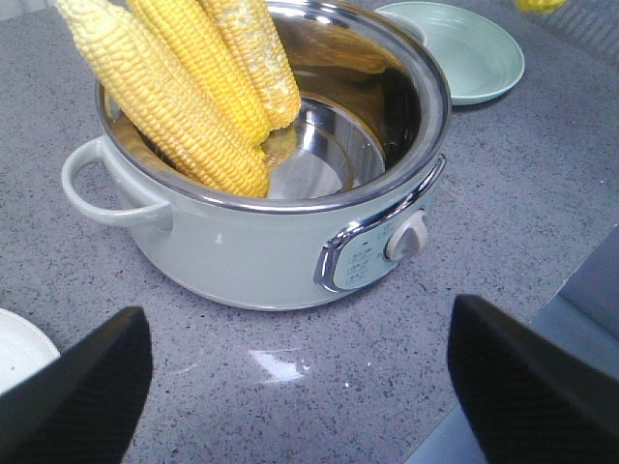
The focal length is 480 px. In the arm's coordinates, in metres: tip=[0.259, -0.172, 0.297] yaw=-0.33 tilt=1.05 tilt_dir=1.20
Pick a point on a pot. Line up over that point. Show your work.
Pot: pixel (280, 251)
Spot straight below the gripper: below the image
Gap right in the image ~ 0.002 m
Gap up in the image ~ 0.105 m
Image right, in the arm's axes = (cos(yaw), sin(yaw)) = (cos(-0.33), sin(-0.33)) = (0.946, -0.324)
Image up, in the arm's axes = (-sin(yaw), cos(yaw)) = (0.324, 0.946)
Move = gap right * image right + gap up * image up = 0.002 * (0.946, -0.324) + 0.105 * (0.324, 0.946) = (0.036, 0.099) m
New position = tip + move = (0.259, -0.172) + (0.036, 0.099) = (0.295, -0.073) m
Distance to move = sqrt(0.036**2 + 0.099**2) = 0.105 m
Already lined up (within 0.02 m)? 0.105 >= 0.02, so no
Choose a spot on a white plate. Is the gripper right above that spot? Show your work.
White plate: pixel (26, 350)
Spot straight below the gripper: below the image
Gap right in the image ~ -0.160 m
Gap up in the image ~ 0.074 m
Image right, in the arm's axes = (cos(yaw), sin(yaw)) = (cos(-0.33), sin(-0.33)) = (0.946, -0.324)
Image up, in the arm's axes = (-sin(yaw), cos(yaw)) = (0.324, 0.946)
Move = gap right * image right + gap up * image up = -0.160 * (0.946, -0.324) + 0.074 * (0.324, 0.946) = (-0.127, 0.122) m
New position = tip + move = (0.259, -0.172) + (-0.127, 0.122) = (0.132, -0.050) m
Distance to move = sqrt((-0.127)**2 + 0.122**2) = 0.176 m
Lined up (within 0.02 m)? 0.176 >= 0.02, so no
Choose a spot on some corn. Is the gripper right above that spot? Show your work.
Corn: pixel (133, 65)
Spot straight below the gripper: below the image
Gap right in the image ~ -0.089 m
Gap up in the image ~ 0.187 m
Image right, in the arm's axes = (cos(yaw), sin(yaw)) = (cos(-0.33), sin(-0.33)) = (0.946, -0.324)
Image up, in the arm's axes = (-sin(yaw), cos(yaw)) = (0.324, 0.946)
Move = gap right * image right + gap up * image up = -0.089 * (0.946, -0.324) + 0.187 * (0.324, 0.946) = (-0.024, 0.206) m
New position = tip + move = (0.259, -0.172) + (-0.024, 0.206) = (0.235, 0.034) m
Distance to move = sqrt((-0.024)**2 + 0.206**2) = 0.207 m
Lined up (within 0.02 m)? 0.207 >= 0.02, so no
